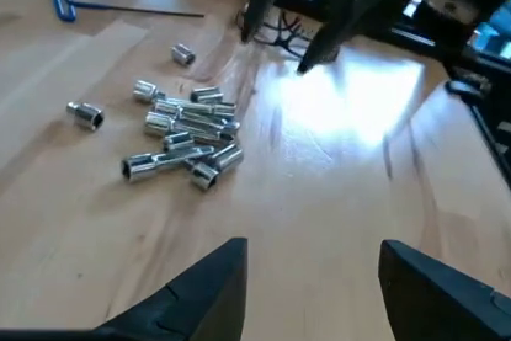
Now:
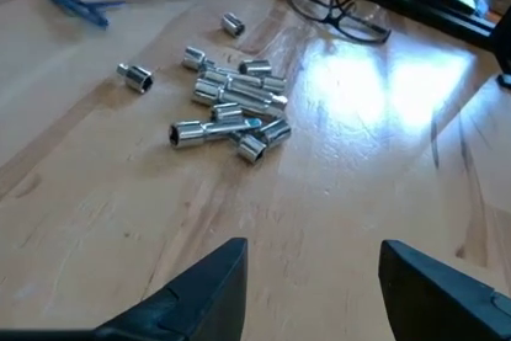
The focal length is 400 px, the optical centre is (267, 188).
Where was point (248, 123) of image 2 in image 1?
[200, 151]
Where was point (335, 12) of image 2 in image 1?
[284, 34]
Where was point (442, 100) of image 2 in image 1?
[394, 111]
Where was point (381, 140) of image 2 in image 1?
[334, 156]
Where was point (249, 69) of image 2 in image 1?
[200, 98]
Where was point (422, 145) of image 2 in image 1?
[375, 157]
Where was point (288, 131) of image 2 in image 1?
[241, 155]
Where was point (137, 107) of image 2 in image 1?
[88, 144]
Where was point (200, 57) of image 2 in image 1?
[150, 89]
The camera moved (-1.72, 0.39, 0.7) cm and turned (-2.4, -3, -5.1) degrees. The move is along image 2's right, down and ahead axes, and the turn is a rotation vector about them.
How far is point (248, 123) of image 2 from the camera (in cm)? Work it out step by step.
Same point in image 1: (200, 151)
Lens distortion: small
Without the rotation = (200, 151) rotated by (2.4, 3, 5.1) degrees = (225, 129)
Disparity in x = 225 - 248 = -23 px
Pixels from centre = 225 - 267 = -42 px
Depth = (focal length * move right - pixels from centre * move ahead) / disparity = (400 * (-1.72) - (-42) * 0.7) / (-23) = (-688 - (-29.4)) / (-23) = -658.6 / (-23) = 28.6 cm
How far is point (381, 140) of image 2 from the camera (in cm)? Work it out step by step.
Same point in image 1: (334, 156)
Lens distortion: small
Without the rotation = (334, 156) rotated by (2.4, 3, 5.1) degrees = (359, 146)
Disparity in x = 359 - 381 = -22 px
Pixels from centre = 359 - 267 = 92 px
Depth = (focal length * move right - pixels from centre * move ahead) / disparity = (400 * (-1.72) - 92 * 0.7) / (-22) = (-688 - 64.4) / (-22) = -752.4 / (-22) = 34.2 cm
